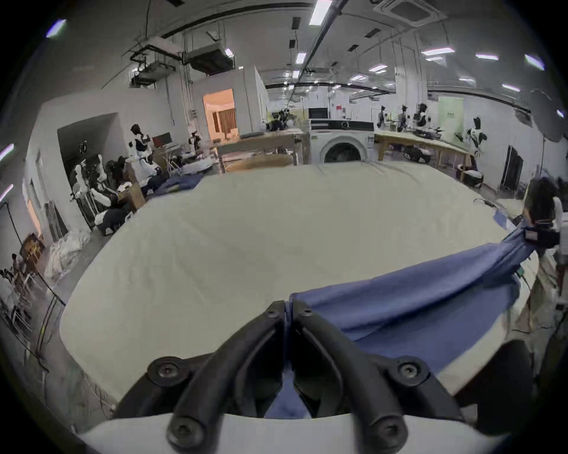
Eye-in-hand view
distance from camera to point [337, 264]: 330 mm
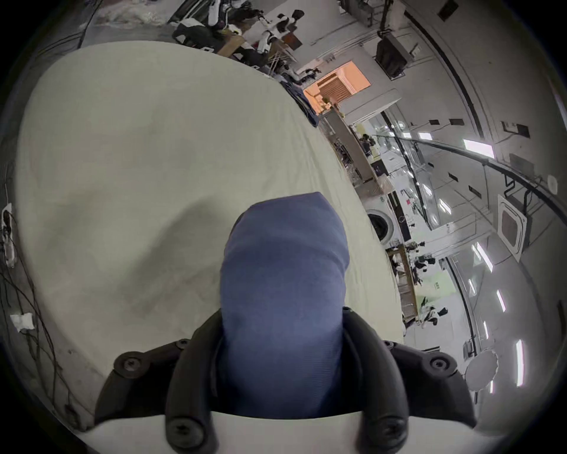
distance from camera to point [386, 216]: 1384 mm
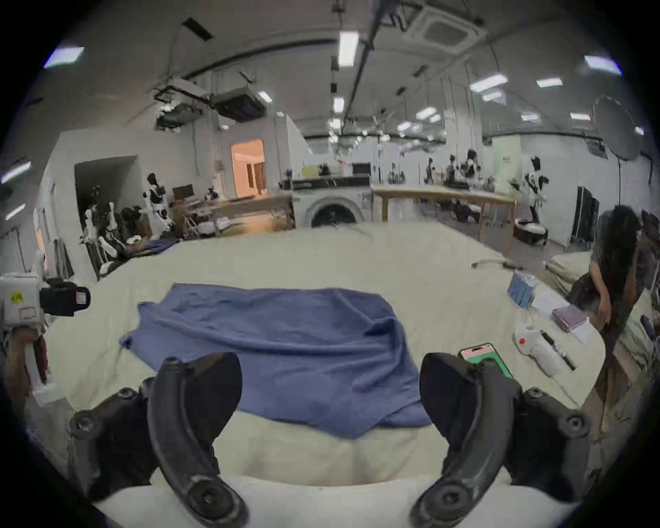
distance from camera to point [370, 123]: 6312 mm
